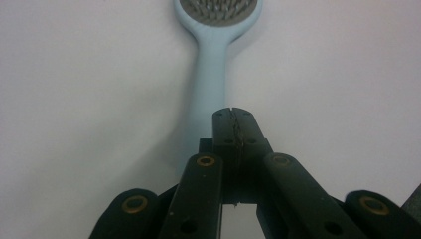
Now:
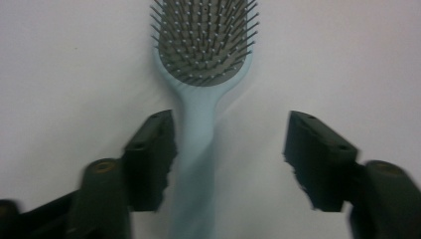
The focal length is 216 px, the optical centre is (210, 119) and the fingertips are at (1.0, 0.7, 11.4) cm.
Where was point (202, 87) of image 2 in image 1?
[216, 27]
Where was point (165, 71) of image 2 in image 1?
[184, 13]
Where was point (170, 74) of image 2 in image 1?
[188, 15]
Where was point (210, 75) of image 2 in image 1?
[224, 16]
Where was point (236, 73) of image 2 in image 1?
[247, 16]
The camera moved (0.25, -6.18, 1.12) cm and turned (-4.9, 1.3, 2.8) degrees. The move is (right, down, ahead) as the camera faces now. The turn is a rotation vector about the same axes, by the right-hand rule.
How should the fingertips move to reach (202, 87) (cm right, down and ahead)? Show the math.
Match in image 1: (216, 27)
Lens distortion: small
With the camera's turn undone = (216, 27) rotated by (4.9, -1.3, -2.8) degrees = (206, 4)
Parallax in y = 4 - 87 = -83 px
Pixels from centre = 4 - 119 = -115 px
Depth = (focal length * move down - pixels from centre * move ahead) / parallax = (216 * (-6.18) - (-115) * 1.12) / (-83) = (-1334.88 - (-128.8)) / (-83) = -1206.08 / (-83) = 14.5 cm
Right of the camera = (x - centre x) * depth / focal length = (202 - 210) * 14.5 / 216 = -0.5 cm
Down from the camera = (y - centre y) * depth / focal length = (87 - 119) * 14.5 / 216 = -2.1 cm
From the fingertips = (right, down, depth) - fingertips = (-0.5, -2.1, 14.5) - (1.0, 0.7, 11.4) = (-1.5, -2.8, 3.1) cm
If I closed now, would that point be between the fingertips? no
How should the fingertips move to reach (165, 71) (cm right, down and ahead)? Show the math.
Match in image 1: (184, 13)
Lens distortion: small
With the camera's turn undone = (184, 13) rotated by (4.9, -1.3, -2.8) degrees = (172, -10)
Parallax in y = -10 - 71 = -81 px
Pixels from centre = -10 - 119 = -129 px
Depth = (focal length * move down - pixels from centre * move ahead) / parallax = (216 * (-6.18) - (-129) * 1.12) / (-81) = (-1334.88 - (-144.48)) / (-81) = -1190.4 / (-81) = 14.7 cm
Right of the camera = (x - centre x) * depth / focal length = (165 - 210) * 14.7 / 216 = -3.1 cm
Down from the camera = (y - centre y) * depth / focal length = (71 - 119) * 14.7 / 216 = -3.3 cm
From the fingertips = (right, down, depth) - fingertips = (-3.1, -3.3, 14.7) - (1.0, 0.7, 11.4) = (-4.1, -4.0, 3.3) cm
If I closed now, would that point be between the fingertips? no
